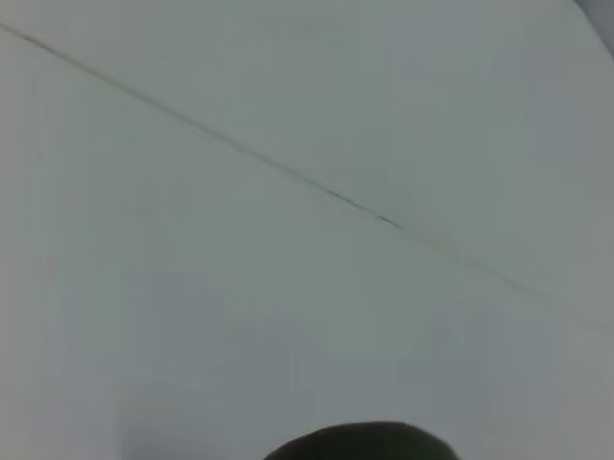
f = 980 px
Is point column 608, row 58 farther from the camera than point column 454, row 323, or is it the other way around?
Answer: point column 608, row 58
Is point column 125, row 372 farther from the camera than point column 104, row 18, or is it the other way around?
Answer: point column 104, row 18
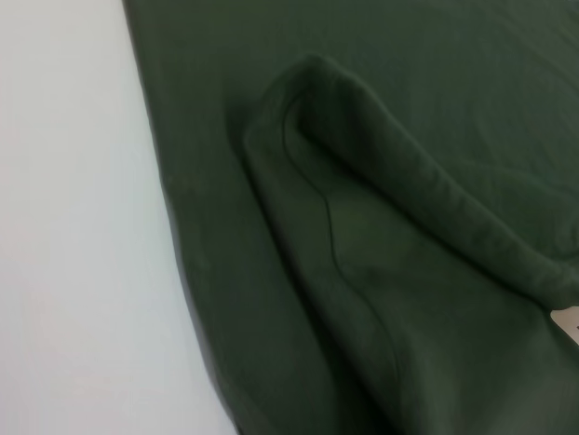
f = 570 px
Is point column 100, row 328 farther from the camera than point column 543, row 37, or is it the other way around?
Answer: point column 543, row 37
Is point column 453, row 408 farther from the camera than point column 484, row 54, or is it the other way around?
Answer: point column 484, row 54
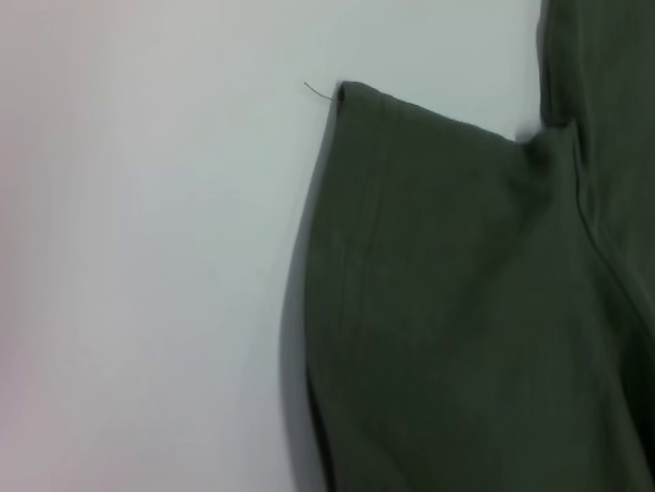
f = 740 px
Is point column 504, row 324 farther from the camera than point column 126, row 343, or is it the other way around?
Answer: point column 504, row 324
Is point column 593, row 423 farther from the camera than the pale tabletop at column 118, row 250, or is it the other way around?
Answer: point column 593, row 423
